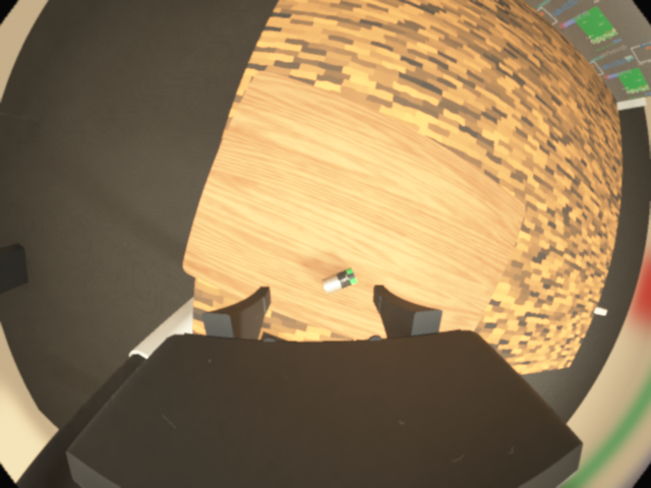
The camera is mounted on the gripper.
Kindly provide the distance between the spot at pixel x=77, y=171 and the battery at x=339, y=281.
About 1684 mm
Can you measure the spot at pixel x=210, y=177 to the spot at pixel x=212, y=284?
About 180 mm
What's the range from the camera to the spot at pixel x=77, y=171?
About 880 mm
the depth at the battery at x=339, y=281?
About 367 mm
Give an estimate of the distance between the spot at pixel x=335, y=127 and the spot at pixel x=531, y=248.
About 481 mm
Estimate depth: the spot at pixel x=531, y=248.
About 402 mm
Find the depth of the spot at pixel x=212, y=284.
About 386 mm
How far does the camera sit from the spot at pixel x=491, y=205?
About 382 mm
